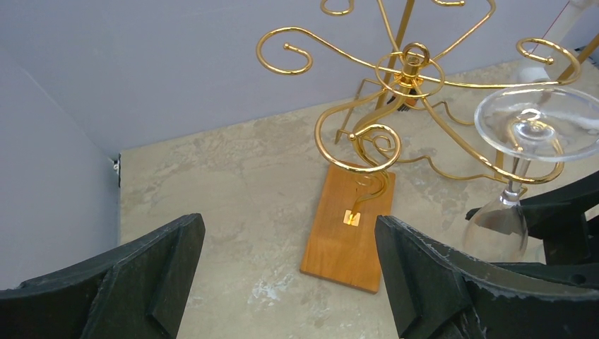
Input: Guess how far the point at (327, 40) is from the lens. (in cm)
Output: 55.2 centimetres.
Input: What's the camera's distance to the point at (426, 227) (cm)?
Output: The camera is 51.9 centimetres from the point at (426, 227).
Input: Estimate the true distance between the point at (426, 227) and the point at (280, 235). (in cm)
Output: It's about 24.9 centimetres.
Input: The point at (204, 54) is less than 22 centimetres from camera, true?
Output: no
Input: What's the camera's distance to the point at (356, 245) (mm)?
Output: It's 483 millimetres away.
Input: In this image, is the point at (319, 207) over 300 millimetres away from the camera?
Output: yes
